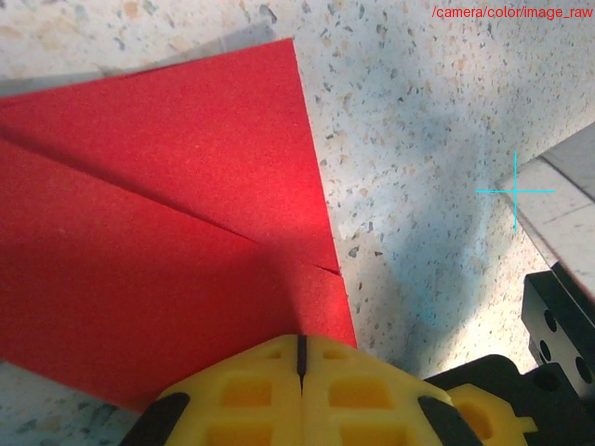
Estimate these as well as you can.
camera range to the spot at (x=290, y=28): 0.082 metres
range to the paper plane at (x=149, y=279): 0.067 metres
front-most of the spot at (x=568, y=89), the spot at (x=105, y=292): The spot at (x=105, y=292)
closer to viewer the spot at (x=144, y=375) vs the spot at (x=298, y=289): The spot at (x=144, y=375)
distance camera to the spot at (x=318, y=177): 0.090 metres
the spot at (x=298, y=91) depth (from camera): 0.083 metres
